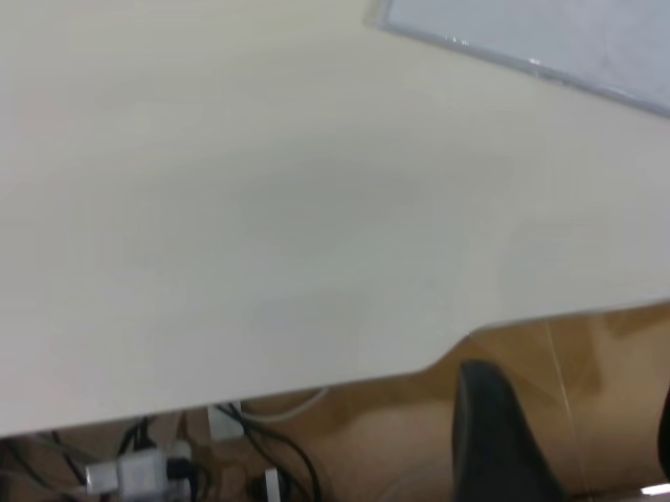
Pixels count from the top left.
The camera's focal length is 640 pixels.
[request] Estimate the real-world distance between the plug seen at [135, 470] and the bag seen at [566, 38]. [centimeters]
[reply] 99.6 cm
[request] checking depth order, the plug seen at [135, 470] or the bag seen at [566, 38] nearer the camera?
[reply] the bag
[request] Is the surface at [13, 38] further back in the scene than the surface at [215, 486]? (yes/no)
[reply] no
[request] How far away does the surface at [394, 256] sit from the point where this was shot? [centimeters]
[reply] 47.8 cm
[request] What's the depth to the surface at [337, 257]? [centimeters]
[reply] 47.8 cm
[request] Give the depth of the surface at [283, 40] relative to the camera. [centimeters]
[reply] 52.3 cm
